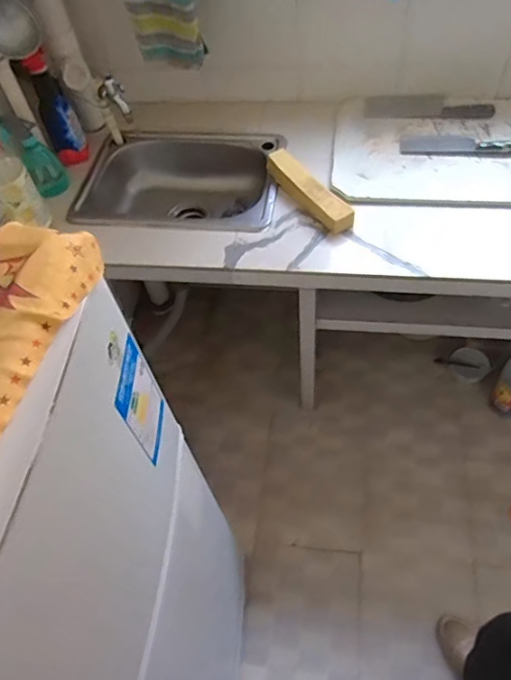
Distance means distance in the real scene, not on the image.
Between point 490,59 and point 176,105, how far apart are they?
0.805 m

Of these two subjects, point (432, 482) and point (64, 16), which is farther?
point (432, 482)

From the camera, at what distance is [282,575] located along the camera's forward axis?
136.7cm

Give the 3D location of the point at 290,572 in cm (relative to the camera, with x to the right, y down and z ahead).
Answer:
(9.5, 63.7, 137.2)

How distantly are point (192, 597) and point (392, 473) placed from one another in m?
0.629

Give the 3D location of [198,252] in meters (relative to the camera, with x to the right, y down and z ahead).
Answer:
(-0.117, -0.178, 1.063)

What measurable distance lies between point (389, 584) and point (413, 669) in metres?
0.196

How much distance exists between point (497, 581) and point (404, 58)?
1328 mm

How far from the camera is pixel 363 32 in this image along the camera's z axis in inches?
48.15

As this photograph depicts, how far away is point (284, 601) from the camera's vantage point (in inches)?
52.33

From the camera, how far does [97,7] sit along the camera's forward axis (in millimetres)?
1217

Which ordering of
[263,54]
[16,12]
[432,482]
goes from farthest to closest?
[432,482]
[263,54]
[16,12]

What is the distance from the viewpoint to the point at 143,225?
111.3cm

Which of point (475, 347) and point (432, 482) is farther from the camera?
point (475, 347)

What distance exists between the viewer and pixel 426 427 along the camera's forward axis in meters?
1.536

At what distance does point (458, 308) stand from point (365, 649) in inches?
34.78

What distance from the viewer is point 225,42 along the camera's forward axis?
1262mm

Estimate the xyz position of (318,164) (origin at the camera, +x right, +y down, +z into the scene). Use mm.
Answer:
(181, -501, 1479)

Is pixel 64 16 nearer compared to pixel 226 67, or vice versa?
pixel 64 16

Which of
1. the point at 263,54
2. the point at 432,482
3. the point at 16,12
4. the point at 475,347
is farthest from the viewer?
the point at 475,347

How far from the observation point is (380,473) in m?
1.501

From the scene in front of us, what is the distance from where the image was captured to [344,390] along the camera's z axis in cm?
164.6

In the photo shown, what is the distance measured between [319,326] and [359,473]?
505mm
